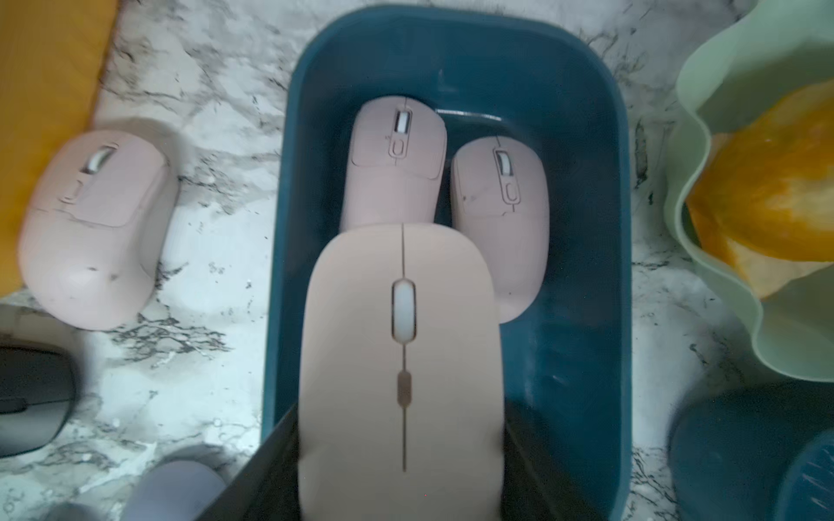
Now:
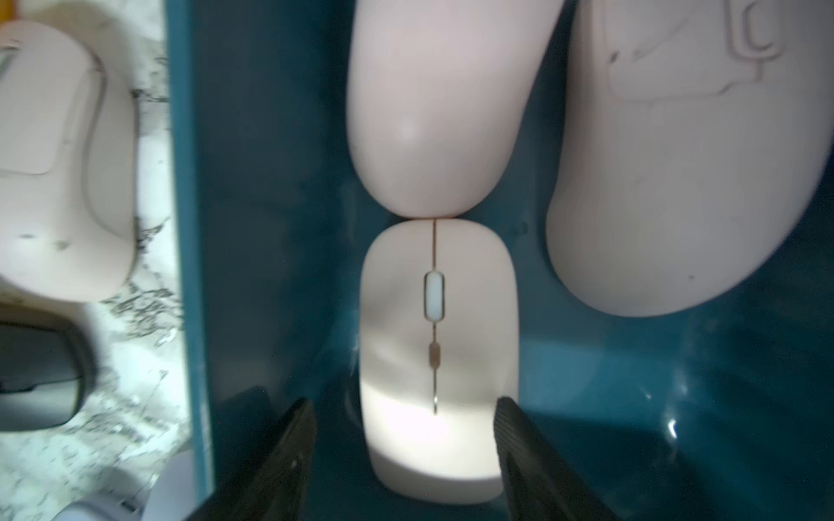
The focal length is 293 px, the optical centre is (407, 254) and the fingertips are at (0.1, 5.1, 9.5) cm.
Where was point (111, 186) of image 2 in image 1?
[152, 238]
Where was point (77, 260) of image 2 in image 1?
[117, 290]
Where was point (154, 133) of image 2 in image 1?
[189, 204]
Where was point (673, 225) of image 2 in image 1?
[493, 270]
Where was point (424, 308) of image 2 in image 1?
[392, 327]
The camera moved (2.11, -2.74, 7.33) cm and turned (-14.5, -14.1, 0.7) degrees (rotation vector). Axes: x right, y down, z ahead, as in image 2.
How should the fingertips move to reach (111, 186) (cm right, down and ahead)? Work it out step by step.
Same point in image 1: (152, 238)
Lens distortion: small
Without the rotation = (152, 238) rotated by (14.5, 14.1, -0.7) degrees = (250, 172)
Parallax in x = 250 − 111 = 139 px
Pixels from centre = 250 − 407 = -157 px
Depth = (focal length × move right − pixels from centre × move ahead) ÷ parallax = (293 × 2.11 − (-157) × 7.33) ÷ 139 = (618.23 − (-1150.81)) ÷ 139 = 1769.04 ÷ 139 = 12.7 cm
Right of the camera ≈ -12.9 cm
Down from the camera ≈ -2.8 cm
Offset = (right, down, depth) − fingertips = (-12.9, -2.8, 12.7) − (0.1, 5.1, 9.5) = (-13.0, -7.9, 3.2) cm
Between the fingers? no
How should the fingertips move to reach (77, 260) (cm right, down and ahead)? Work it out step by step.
Same point in image 1: (117, 290)
Lens distortion: small
Without the rotation = (117, 290) rotated by (14.5, 14.1, -0.7) degrees = (234, 218)
Parallax in x = 234 − 77 = 157 px
Pixels from centre = 234 − 407 = -173 px
Depth = (focal length × move right − pixels from centre × move ahead) ÷ parallax = (293 × 2.11 − (-173) × 7.33) ÷ 157 = (618.23 − (-1268.09)) ÷ 157 = 1886.32 ÷ 157 = 12.0 cm
Right of the camera = (x − centre x) × depth ÷ focal length = (77 − 407) × 12.0 ÷ 293 = -13.5 cm
Down from the camera = (y − centre y) × depth ÷ focal length = (260 − 254) × 12.0 ÷ 293 = 0.2 cm
Offset = (right, down, depth) − fingertips = (-13.5, 0.2, 12.0) − (0.1, 5.1, 9.5) = (-13.6, -4.9, 2.5) cm
Between the fingers? no
